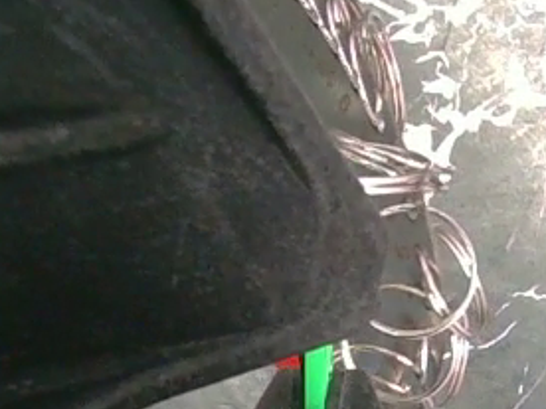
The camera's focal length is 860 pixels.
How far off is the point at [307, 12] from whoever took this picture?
Approx. 23.1 cm.
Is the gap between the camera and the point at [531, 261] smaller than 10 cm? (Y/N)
N.
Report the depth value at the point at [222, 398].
Approx. 25.4 cm.
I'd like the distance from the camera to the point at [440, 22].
Approx. 23.0 cm.
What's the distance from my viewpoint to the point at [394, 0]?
Approx. 23.0 cm.
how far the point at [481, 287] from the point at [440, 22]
Approx. 7.4 cm.
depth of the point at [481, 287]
Approx. 24.0 cm.
